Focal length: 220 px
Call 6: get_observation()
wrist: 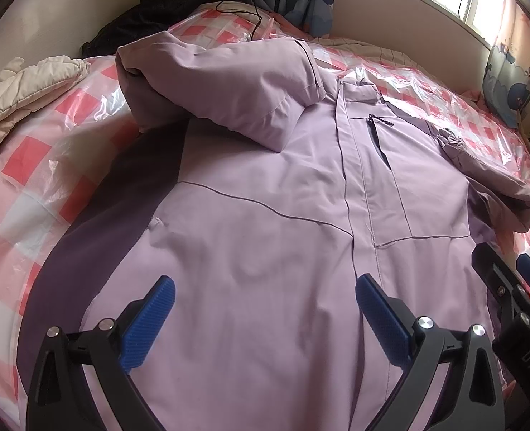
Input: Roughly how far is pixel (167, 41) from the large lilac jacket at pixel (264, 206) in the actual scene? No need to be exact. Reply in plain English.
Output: As the crow flies, pixel (167, 41) to the large lilac jacket at pixel (264, 206) is 20 cm.
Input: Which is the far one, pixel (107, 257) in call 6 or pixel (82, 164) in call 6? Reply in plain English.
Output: Of pixel (107, 257) in call 6 and pixel (82, 164) in call 6, the more distant from the viewpoint is pixel (82, 164) in call 6.
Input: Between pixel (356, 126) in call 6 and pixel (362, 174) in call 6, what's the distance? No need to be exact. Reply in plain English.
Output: Between pixel (356, 126) in call 6 and pixel (362, 174) in call 6, the distance is 13 cm.
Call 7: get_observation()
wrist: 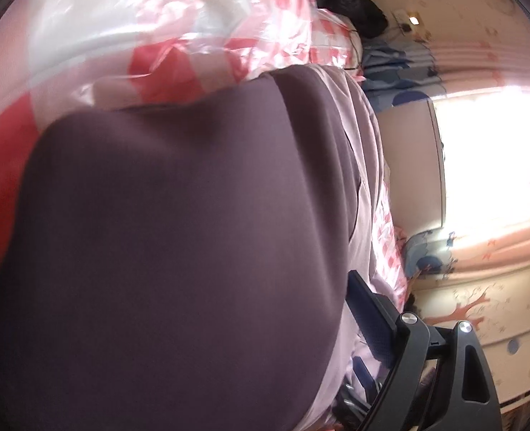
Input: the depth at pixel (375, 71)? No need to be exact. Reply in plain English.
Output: Pixel (375, 71) sits 79 cm from the camera.
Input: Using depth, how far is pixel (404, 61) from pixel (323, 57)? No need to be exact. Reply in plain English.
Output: Pixel (323, 57) lies at a distance from pixel (404, 61) of about 55 cm.
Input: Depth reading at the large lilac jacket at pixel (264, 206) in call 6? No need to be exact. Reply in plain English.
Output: The large lilac jacket at pixel (264, 206) in call 6 is at a depth of 22 cm.
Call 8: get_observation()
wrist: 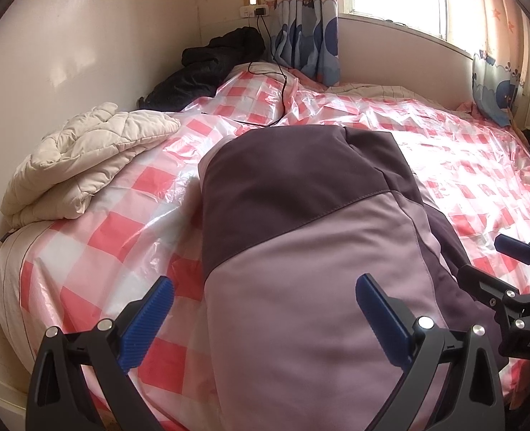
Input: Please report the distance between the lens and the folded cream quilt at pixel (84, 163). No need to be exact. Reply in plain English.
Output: The estimated depth of the folded cream quilt at pixel (84, 163) from the camera is 19 cm.
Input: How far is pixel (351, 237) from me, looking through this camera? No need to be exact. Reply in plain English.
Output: The z-distance from the camera to pixel (351, 237) is 15 cm.
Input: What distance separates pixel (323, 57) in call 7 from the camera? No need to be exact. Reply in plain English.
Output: The range from the camera to pixel (323, 57) in call 7 is 52 cm.
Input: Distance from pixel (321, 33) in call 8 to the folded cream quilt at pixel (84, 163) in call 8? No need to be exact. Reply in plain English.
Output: Measured in 3D, the distance from the folded cream quilt at pixel (84, 163) in call 8 to pixel (321, 33) in call 8 is 104 cm.
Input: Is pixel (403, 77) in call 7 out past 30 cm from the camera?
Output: Yes.
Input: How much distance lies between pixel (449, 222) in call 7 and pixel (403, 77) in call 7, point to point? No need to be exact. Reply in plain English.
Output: The Euclidean distance from pixel (449, 222) in call 7 to pixel (403, 77) in call 7 measures 106 cm.
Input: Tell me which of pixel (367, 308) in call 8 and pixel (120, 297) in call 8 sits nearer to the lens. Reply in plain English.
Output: Comparing pixel (367, 308) in call 8 and pixel (120, 297) in call 8, the smaller distance from the camera belongs to pixel (367, 308) in call 8.
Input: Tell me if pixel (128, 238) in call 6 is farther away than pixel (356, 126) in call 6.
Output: No.
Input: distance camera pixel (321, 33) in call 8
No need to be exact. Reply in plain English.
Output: The camera sees pixel (321, 33) in call 8 at a depth of 72 cm.
